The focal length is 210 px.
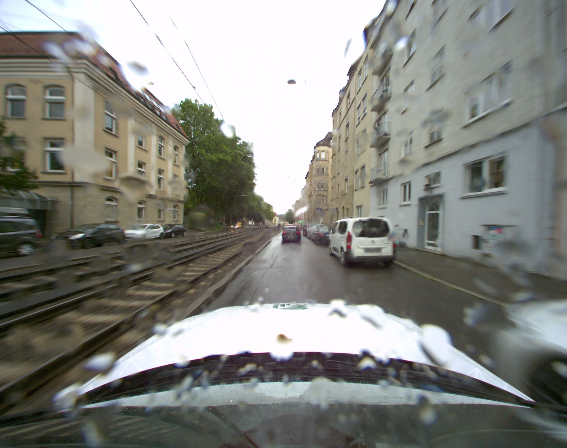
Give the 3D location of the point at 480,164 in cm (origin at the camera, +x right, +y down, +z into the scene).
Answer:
(732, -217, 803)

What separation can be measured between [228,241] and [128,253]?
7.25m

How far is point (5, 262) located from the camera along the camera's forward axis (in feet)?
25.8

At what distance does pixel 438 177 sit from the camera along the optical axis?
9785mm

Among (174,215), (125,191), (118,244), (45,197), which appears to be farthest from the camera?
(174,215)

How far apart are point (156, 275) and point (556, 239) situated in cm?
1070

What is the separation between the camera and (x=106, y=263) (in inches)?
311

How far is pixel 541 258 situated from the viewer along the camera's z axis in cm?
564

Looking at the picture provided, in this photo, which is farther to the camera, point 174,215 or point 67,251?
point 174,215

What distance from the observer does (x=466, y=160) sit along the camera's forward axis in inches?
319

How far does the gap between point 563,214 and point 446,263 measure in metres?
2.95

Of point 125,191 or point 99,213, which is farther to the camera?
point 125,191

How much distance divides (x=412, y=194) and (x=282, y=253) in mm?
7722

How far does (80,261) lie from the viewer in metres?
7.91

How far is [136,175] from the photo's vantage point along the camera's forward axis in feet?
75.2

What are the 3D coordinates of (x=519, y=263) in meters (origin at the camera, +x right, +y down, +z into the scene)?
(6.74, 1.16, 6.16)

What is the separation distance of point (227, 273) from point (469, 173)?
10.0 m

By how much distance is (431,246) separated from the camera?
10.4 metres

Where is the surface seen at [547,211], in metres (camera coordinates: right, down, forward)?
(6.66, -0.28, 5.42)

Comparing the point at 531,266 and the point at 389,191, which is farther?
the point at 389,191

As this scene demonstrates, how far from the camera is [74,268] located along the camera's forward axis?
690cm

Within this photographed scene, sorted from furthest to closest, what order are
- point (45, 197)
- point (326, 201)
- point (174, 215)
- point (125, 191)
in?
point (326, 201)
point (174, 215)
point (125, 191)
point (45, 197)

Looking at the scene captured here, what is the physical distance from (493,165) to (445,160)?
64.0 inches
